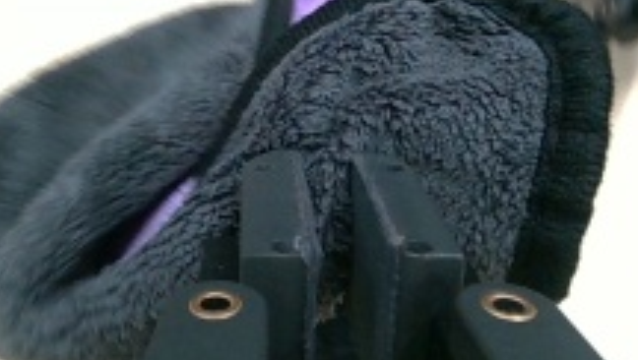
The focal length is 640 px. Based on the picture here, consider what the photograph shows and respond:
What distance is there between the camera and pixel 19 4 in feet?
1.037

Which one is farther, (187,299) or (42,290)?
(42,290)

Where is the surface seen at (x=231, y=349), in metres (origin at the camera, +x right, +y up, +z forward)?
(-0.009, -0.017, 0.064)

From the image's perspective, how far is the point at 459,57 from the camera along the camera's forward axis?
0.133m

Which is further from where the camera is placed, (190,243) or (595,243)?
(595,243)

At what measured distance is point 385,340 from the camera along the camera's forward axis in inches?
3.22

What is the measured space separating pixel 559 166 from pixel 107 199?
10.2cm

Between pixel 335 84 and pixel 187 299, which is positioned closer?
pixel 187 299

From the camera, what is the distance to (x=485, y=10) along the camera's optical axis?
13.9 cm

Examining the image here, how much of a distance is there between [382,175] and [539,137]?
1.61 inches

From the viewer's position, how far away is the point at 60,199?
15.6 centimetres

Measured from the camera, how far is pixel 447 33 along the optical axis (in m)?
0.137

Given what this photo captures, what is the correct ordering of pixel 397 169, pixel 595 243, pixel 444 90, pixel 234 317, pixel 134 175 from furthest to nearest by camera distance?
1. pixel 595 243
2. pixel 134 175
3. pixel 444 90
4. pixel 397 169
5. pixel 234 317

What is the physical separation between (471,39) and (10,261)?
0.397 feet

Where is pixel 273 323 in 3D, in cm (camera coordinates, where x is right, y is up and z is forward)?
(-0.6, -1.8, 8.0)

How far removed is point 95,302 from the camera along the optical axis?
0.131 m

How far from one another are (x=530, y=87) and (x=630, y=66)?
0.186 meters

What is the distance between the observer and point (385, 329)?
8.2 centimetres

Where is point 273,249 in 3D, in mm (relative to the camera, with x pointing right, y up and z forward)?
(-6, -9, 80)

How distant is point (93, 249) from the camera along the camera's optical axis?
15.1cm

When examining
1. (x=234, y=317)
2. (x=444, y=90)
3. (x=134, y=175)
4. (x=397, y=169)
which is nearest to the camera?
(x=234, y=317)

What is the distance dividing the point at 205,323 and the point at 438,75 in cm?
8.1

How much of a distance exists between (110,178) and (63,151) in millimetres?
41
